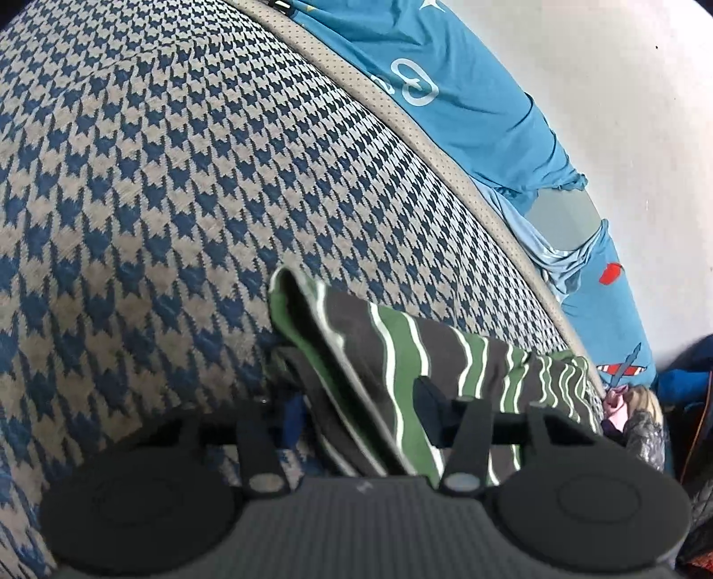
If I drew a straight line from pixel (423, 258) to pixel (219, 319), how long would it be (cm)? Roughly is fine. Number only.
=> 20
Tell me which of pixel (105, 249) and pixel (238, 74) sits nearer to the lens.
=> pixel (105, 249)
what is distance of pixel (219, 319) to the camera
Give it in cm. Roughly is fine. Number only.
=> 15
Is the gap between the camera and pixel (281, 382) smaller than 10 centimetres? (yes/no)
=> no
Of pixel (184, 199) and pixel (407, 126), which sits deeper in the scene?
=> pixel (407, 126)
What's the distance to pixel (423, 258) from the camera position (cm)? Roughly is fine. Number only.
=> 29
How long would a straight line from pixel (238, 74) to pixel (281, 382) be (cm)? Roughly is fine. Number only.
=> 26
